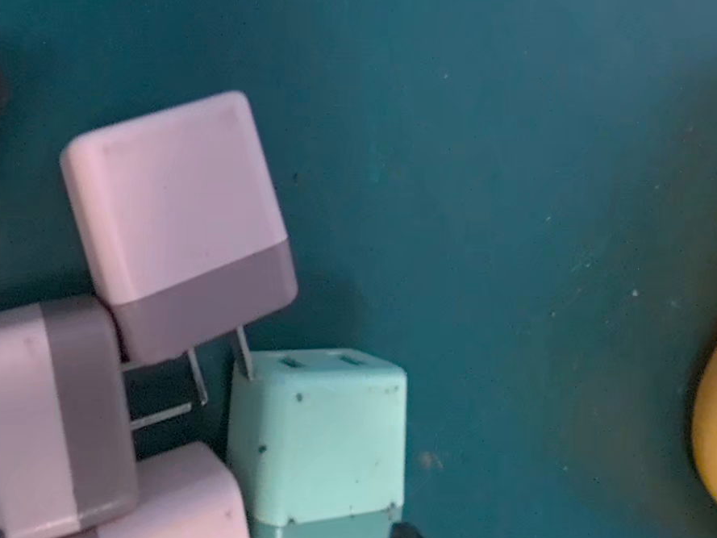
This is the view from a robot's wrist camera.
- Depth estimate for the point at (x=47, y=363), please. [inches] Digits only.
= 3.6
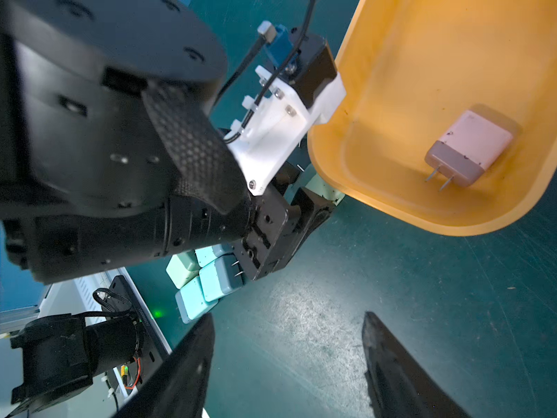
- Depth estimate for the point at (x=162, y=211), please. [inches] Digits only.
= 4.5
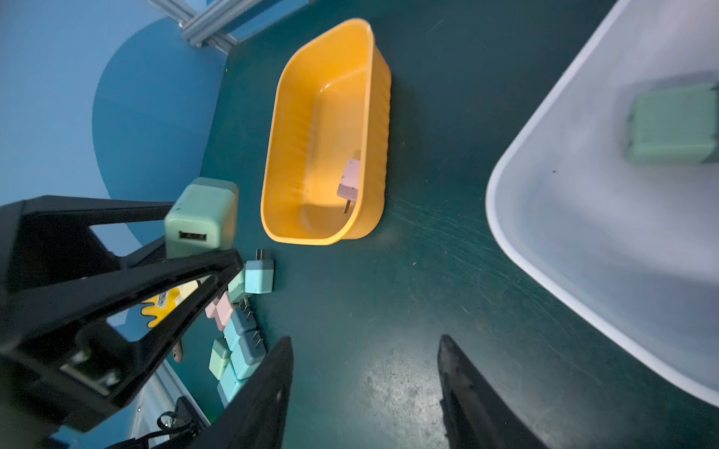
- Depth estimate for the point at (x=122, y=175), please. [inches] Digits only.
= 21.4
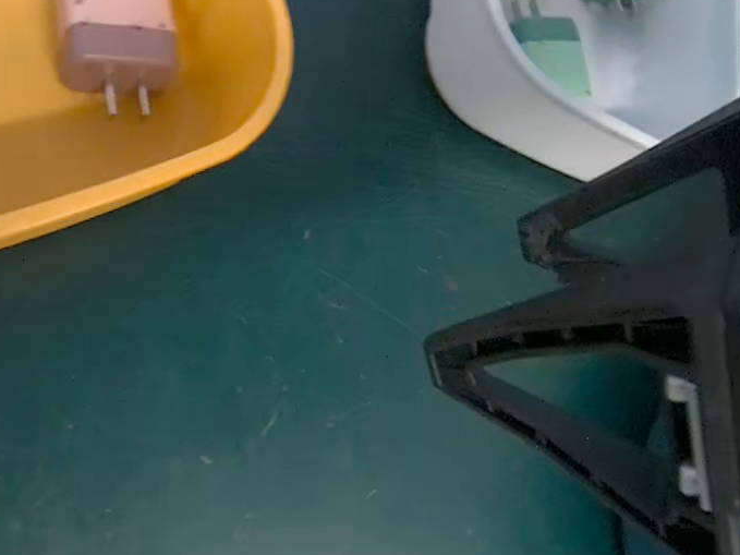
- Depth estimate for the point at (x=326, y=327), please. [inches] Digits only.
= 12.2
